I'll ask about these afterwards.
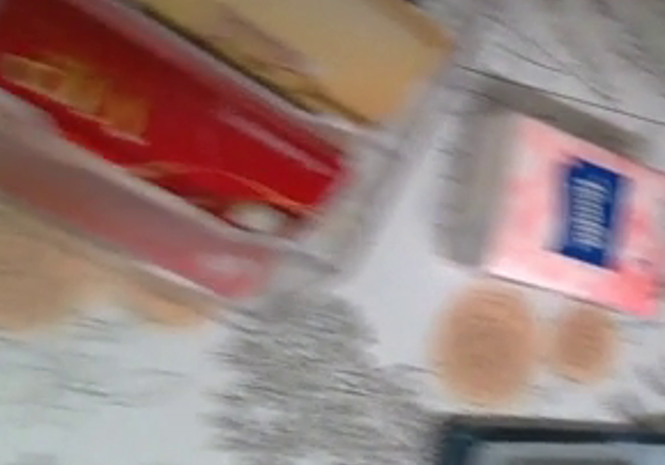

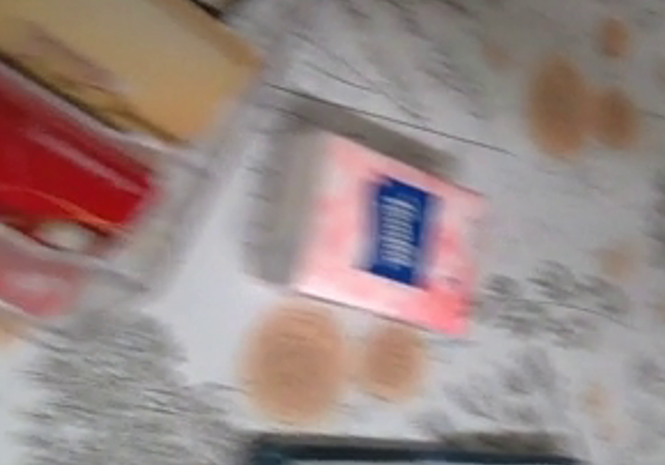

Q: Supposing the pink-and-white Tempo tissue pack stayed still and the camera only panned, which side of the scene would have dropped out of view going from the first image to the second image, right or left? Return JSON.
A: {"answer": "left"}
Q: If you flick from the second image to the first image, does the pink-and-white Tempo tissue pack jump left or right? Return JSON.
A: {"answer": "right"}
